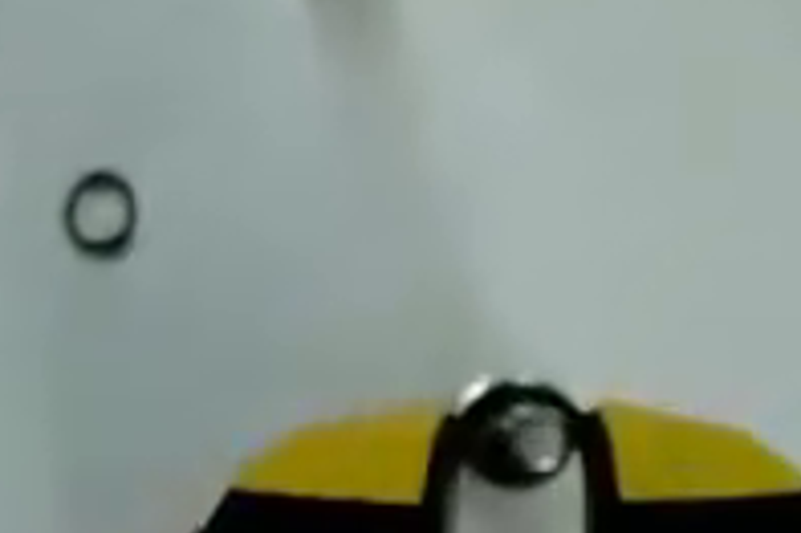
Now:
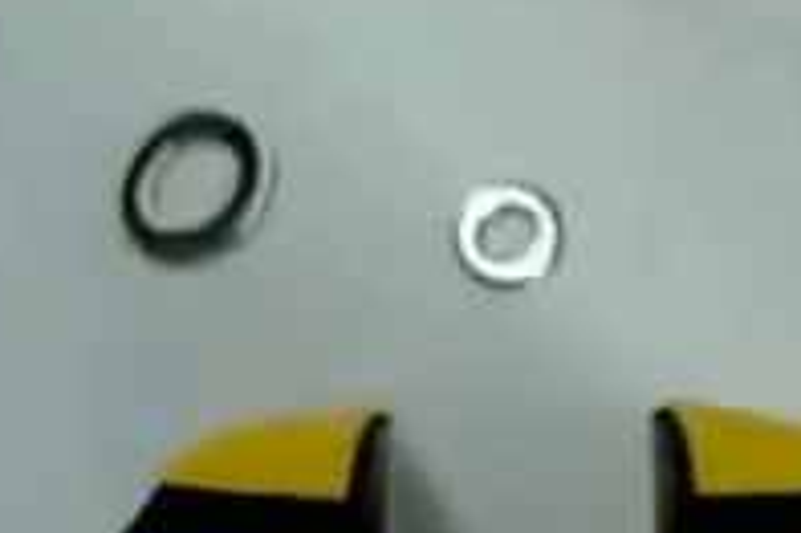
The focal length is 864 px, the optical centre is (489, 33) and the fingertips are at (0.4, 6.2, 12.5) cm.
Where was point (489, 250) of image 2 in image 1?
[90, 219]
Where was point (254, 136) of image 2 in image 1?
out of view
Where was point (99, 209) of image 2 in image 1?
out of view
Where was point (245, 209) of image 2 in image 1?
out of view
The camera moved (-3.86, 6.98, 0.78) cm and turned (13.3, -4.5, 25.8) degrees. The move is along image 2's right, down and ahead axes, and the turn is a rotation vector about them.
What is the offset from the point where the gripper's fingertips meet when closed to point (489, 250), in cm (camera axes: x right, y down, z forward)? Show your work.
In image 1: (90, 219)
Lens distortion: too large to triangulate
Estimated depth ≈ 14.9 cm
Right of the camera = (x - centre x) · depth / focal length = (489 - 489) · 14.9 / 864 = 0.0 cm
Down from the camera = (y - centre y) · depth / focal length = (250 - 33) · 14.9 / 864 = 3.7 cm
Offset = (right, down, depth) - fingertips = (0.0, 3.7, 14.9) - (0.4, 6.2, 12.5) = (-0.4, -2.5, 2.4) cm
Between the fingers? no
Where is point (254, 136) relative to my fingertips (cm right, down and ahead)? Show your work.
In image 1: out of view, so can't triangulate
Estimated depth ≈ 17.6 cm
Right of the camera ≈ -4.9 cm
Down from the camera ≈ 2.2 cm
Offset = (right, down, depth) - fingertips = (-4.9, 2.2, 17.6) - (0.4, 6.2, 12.5) = (-5.3, -4.0, 5.1) cm
Between the fingers? no
